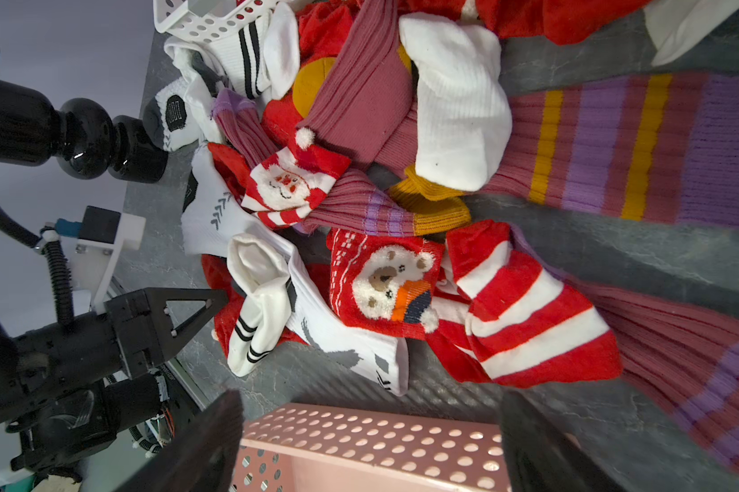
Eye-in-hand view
Question: How long would the white sock at (465, 113) be if I held it up to a ruler?
Answer: About 109 millimeters

Question: Let's figure out how wide the white sock at (465, 113) is.
Answer: About 57 millimeters

